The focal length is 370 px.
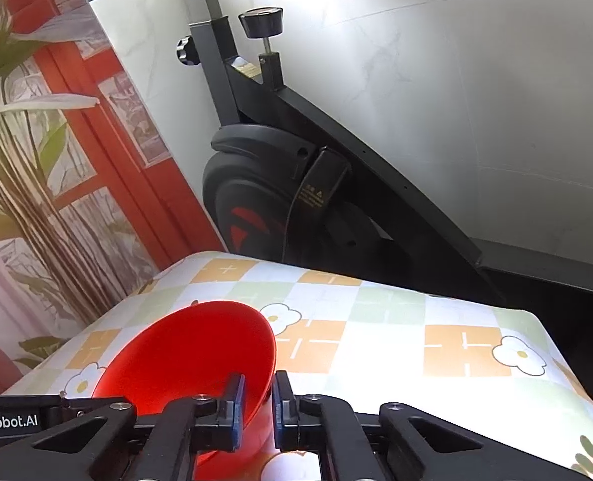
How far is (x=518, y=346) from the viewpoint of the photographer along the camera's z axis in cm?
20.8

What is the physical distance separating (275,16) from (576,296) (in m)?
0.466

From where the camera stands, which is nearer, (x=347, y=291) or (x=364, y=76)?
(x=347, y=291)

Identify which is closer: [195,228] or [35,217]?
[35,217]

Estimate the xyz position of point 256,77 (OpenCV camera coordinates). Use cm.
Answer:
(-5.1, -23.3, 49.2)

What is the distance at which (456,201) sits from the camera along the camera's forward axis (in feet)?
2.338

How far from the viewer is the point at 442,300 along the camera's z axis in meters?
0.280

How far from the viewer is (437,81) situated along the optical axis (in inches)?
23.48

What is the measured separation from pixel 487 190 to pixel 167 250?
1.914 ft

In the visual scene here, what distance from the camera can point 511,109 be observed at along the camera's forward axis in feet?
1.715

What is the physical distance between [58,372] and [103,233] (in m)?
0.234

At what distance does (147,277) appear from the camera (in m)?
0.546

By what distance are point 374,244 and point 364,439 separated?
1.570 ft

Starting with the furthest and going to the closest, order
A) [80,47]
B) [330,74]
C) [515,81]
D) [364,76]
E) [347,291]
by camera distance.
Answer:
[330,74] > [364,76] > [515,81] > [80,47] > [347,291]

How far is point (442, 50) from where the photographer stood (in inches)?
21.67

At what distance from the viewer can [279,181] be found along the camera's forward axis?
563 mm

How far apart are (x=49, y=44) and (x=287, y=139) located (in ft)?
1.252

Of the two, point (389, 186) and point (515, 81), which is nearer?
point (389, 186)

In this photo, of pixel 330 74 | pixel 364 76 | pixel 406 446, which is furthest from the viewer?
pixel 330 74

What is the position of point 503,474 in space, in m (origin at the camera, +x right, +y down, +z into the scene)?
(0.040, 0.041, 0.051)

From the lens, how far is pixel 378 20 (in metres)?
0.595

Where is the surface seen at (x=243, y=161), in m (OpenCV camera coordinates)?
(-0.085, -0.131, 0.603)

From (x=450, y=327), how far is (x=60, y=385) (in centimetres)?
35.5
